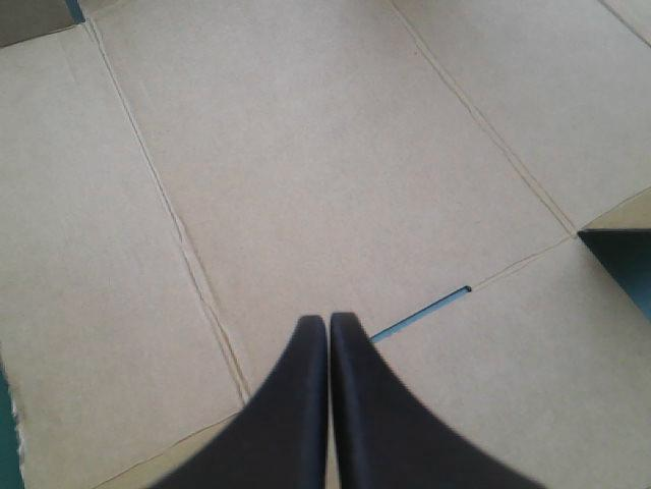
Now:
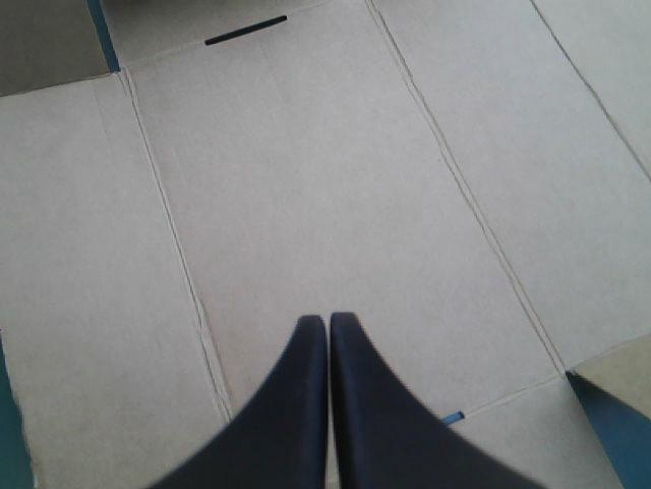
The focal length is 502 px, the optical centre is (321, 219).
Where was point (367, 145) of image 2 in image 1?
[338, 50]
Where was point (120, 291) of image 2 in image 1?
[95, 216]
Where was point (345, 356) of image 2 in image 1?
on the gripper
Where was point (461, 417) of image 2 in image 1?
[468, 291]
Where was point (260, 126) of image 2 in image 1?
[228, 49]
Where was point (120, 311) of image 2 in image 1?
[96, 235]
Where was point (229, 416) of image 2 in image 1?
[217, 321]
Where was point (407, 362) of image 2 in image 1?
[403, 245]
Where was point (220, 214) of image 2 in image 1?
[193, 133]
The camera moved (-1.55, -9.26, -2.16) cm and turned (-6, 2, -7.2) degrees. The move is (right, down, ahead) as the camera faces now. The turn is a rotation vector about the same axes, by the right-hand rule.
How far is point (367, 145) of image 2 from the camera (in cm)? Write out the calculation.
In image 1: (338, 50)
Lens distortion: small
Without the rotation = (338, 50) rotated by (6, -2, 7.2) degrees = (346, -8)
Parallax in y = -8 − 145 = -153 px
Pixels from centre = -8 − 219 = -227 px
Depth = (focal length × move down − pixels from centre × move ahead) / parallax = (502 × (-9.26) − (-227) × (-2.16)) / (-153) = (-4648.52 − 490.32) / (-153) = -5138.84 / (-153) = 33.6 cm
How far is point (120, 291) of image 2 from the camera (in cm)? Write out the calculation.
In image 1: (95, 216)
Lens distortion: small
Without the rotation = (95, 216) rotated by (6, -2, 7.2) degrees = (77, 133)
Parallax in y = 133 − 291 = -158 px
Pixels from centre = 133 − 219 = -86 px
Depth = (focal length × move down − pixels from centre × move ahead) / parallax = (502 × (-9.26) − (-86) × (-2.16)) / (-158) = (-4648.52 − 185.76) / (-158) = -4834.28 / (-158) = 30.6 cm
